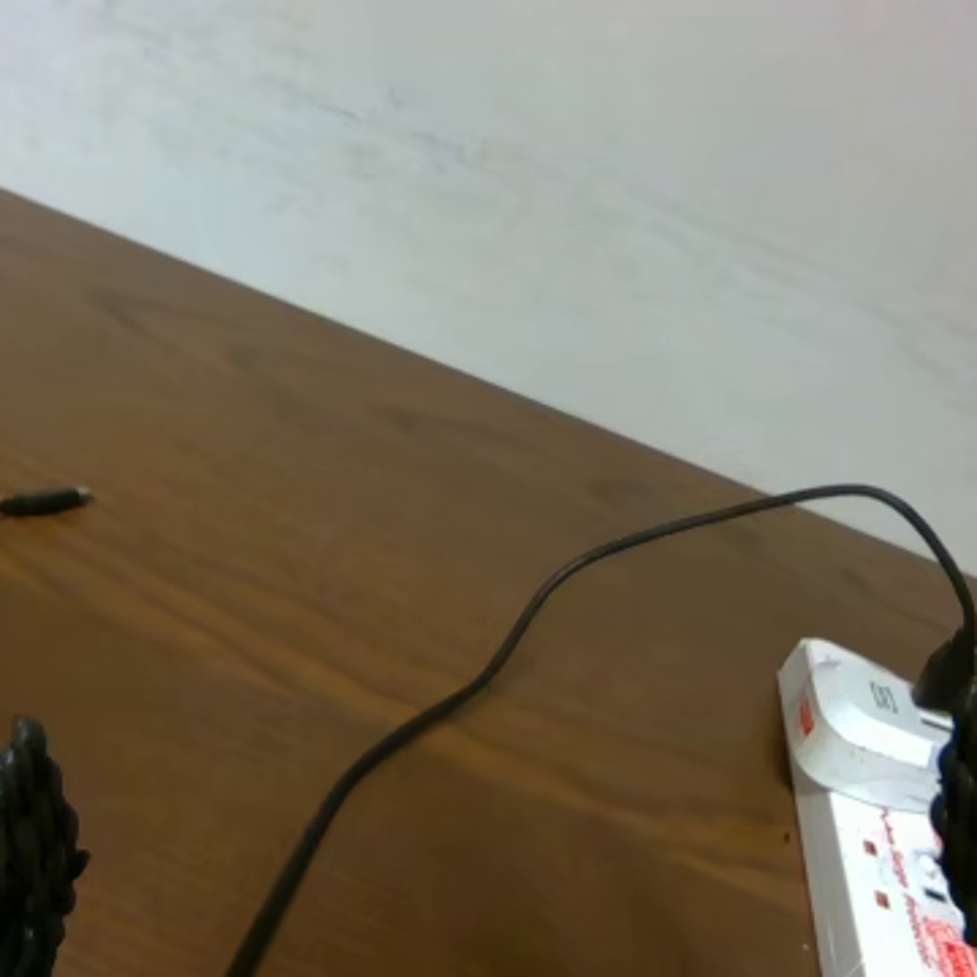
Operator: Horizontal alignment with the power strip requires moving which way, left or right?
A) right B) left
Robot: A)
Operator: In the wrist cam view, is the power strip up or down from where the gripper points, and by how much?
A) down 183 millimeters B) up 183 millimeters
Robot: A)
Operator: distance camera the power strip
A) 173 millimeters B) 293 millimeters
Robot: B)
